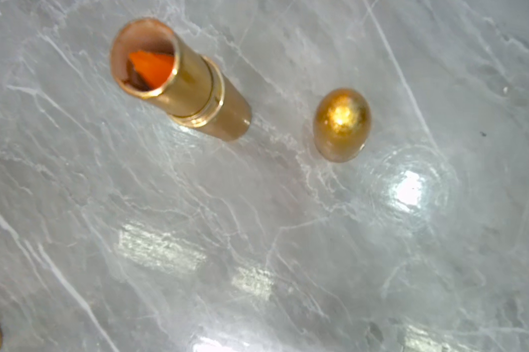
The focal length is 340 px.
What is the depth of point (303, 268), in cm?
13.2
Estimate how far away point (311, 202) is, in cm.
13.0
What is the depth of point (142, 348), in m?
0.14
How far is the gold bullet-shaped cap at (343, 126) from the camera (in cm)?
9.5
